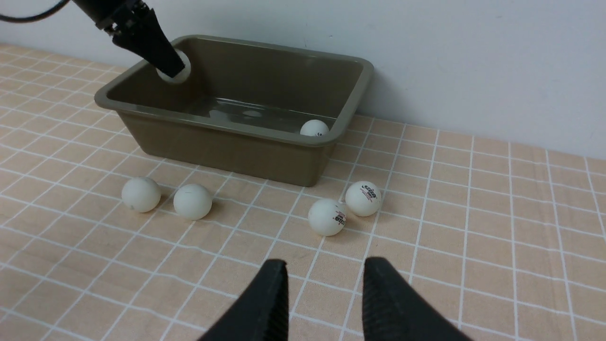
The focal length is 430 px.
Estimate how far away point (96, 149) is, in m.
0.59
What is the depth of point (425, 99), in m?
0.62
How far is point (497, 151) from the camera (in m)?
0.59
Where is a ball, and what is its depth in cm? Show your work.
Location: (327, 217)
Edges: (307, 217), (345, 217)
Span in pixels = 345 - 307 = 38 px
Actual span ≈ 4.0 cm
Depth = focal length × actual span / span in pixels = 430 × 4.0 / 38 = 45.3 cm
